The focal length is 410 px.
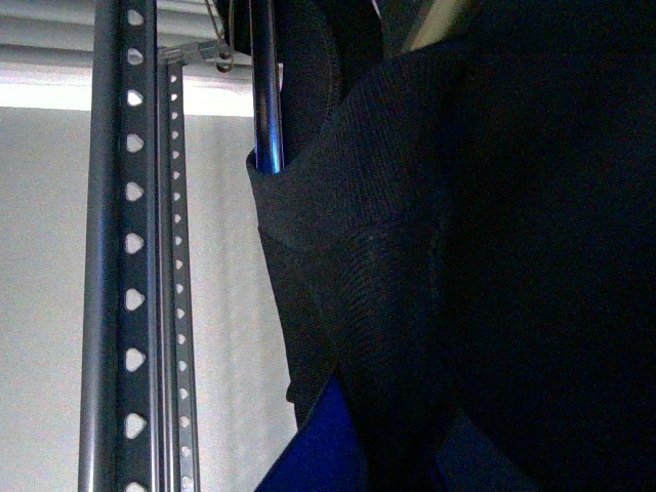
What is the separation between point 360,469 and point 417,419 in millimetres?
12

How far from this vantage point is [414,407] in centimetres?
6.7

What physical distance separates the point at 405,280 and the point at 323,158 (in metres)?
0.03

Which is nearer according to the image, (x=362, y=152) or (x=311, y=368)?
(x=362, y=152)

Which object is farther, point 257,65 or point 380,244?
point 257,65

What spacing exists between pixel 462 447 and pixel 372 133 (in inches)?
2.01

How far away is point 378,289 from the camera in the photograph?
66mm

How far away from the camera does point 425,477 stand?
63 mm

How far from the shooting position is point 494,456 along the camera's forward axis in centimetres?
6.2

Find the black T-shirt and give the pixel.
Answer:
[492,256]

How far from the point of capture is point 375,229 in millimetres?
65

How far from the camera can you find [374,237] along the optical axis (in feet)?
0.21

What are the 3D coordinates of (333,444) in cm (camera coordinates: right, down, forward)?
(0.1, 3.0, 6.3)

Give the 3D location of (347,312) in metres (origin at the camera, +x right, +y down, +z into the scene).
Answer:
(0.003, 0.010, 0.069)

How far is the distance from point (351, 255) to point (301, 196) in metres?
0.02

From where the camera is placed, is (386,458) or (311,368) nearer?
(386,458)

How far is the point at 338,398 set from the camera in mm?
67

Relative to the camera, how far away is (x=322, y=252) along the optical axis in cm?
7.4
